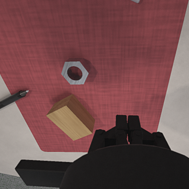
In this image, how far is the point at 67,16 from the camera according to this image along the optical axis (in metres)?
0.151

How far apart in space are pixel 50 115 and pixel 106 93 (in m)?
0.090

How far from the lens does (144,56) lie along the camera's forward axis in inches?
6.18

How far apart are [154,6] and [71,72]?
130mm

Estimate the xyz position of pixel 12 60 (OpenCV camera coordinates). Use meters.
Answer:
(-0.112, -0.048, 0.193)

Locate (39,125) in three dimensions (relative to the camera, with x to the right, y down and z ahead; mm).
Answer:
(-103, 60, 260)

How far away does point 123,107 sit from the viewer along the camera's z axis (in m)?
0.207

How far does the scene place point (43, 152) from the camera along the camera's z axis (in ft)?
1.026

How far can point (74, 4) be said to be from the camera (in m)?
0.143

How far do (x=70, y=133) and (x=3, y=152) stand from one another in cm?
22.3

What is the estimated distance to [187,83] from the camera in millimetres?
167

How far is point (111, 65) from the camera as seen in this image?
17.2 cm

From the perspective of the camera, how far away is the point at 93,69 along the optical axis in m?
0.180

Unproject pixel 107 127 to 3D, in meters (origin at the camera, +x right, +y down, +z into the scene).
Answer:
(0.027, 0.064, 0.238)

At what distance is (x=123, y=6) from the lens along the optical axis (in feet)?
0.439
